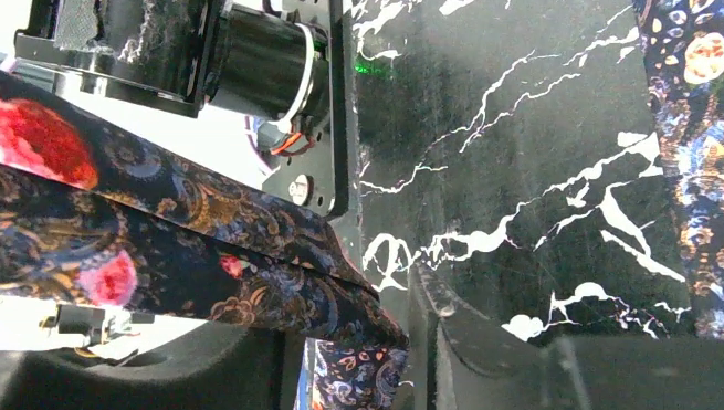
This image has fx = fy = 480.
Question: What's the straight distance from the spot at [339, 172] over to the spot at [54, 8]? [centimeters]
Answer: 15.5 cm.

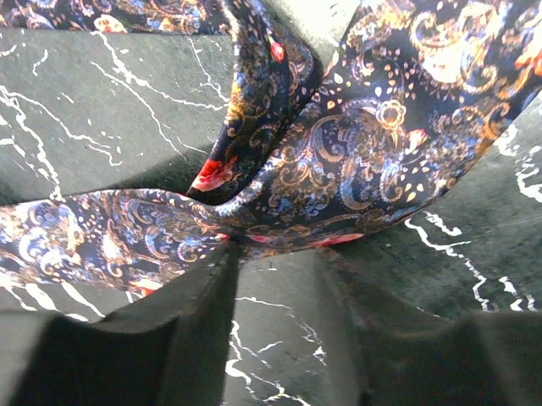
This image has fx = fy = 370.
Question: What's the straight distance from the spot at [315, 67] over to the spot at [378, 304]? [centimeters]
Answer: 7.5 cm.

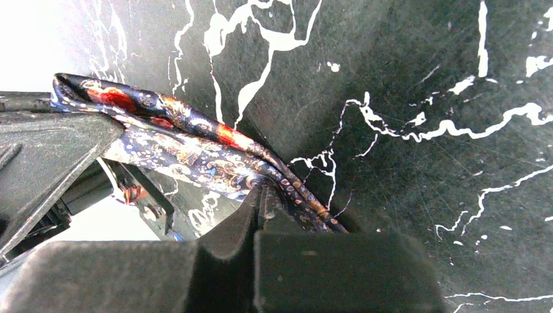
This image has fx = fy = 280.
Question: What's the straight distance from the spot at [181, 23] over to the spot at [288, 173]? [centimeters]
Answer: 8.7 cm.

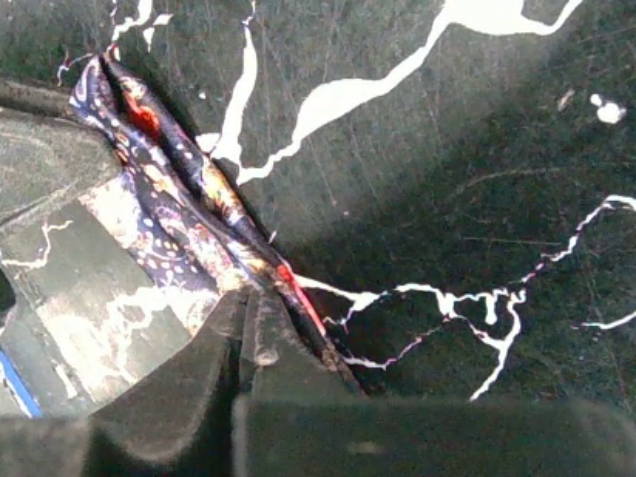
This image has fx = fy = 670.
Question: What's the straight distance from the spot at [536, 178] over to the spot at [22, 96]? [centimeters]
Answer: 11.4 cm.

